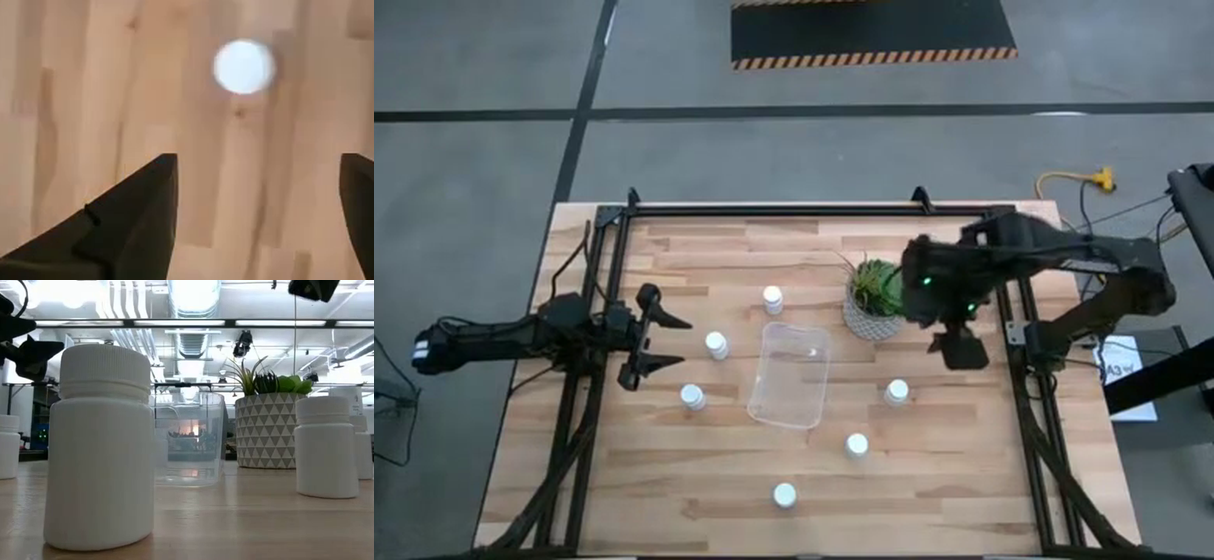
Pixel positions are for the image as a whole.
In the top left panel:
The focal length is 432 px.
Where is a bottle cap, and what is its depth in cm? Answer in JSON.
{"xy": [241, 66], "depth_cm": 29.0}
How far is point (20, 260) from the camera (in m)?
0.061
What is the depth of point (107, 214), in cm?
7.4
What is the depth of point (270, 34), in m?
0.354
